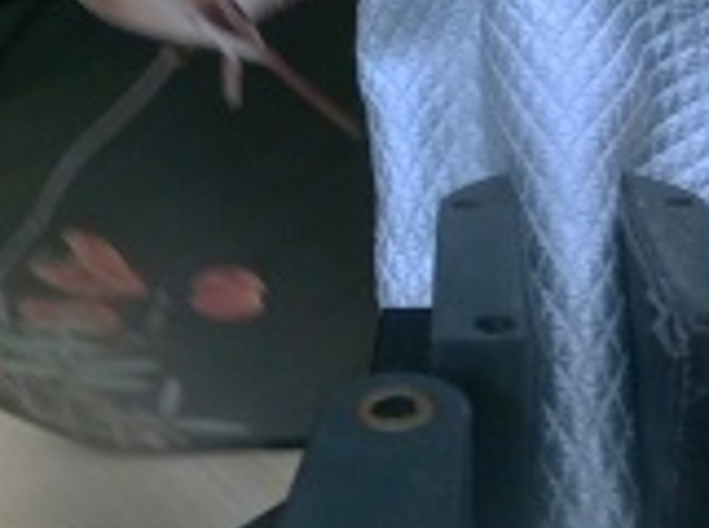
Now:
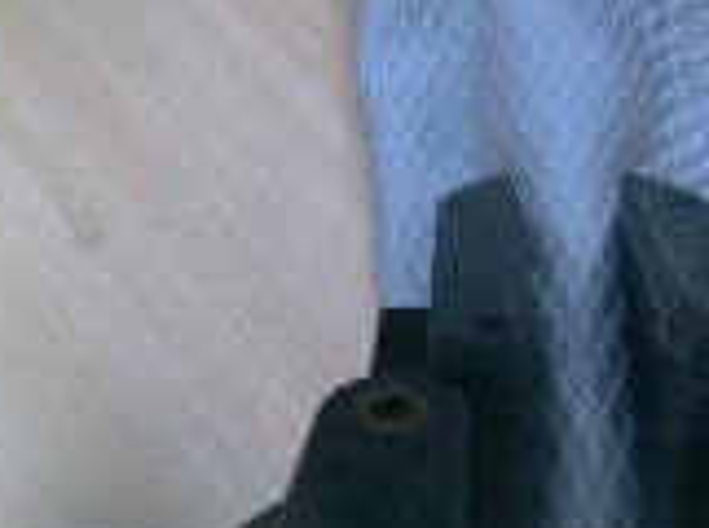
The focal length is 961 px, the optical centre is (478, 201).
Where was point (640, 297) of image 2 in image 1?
on the gripper
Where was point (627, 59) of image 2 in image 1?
moved
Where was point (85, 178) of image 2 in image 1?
out of view
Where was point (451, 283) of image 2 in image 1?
on the gripper
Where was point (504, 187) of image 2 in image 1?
on the gripper
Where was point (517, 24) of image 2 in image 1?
moved
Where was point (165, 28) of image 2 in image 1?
out of view
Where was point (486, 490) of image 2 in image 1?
on the gripper
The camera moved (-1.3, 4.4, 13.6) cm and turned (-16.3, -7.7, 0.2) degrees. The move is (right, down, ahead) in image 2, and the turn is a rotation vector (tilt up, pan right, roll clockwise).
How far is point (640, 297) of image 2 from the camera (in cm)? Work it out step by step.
Same point in image 1: it moves with the camera, so can't triangulate
Depth ≈ 8.5 cm
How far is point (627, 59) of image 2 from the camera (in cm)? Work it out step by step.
Same point in image 1: it moved, so can't triangulate
Depth ≈ 10.0 cm
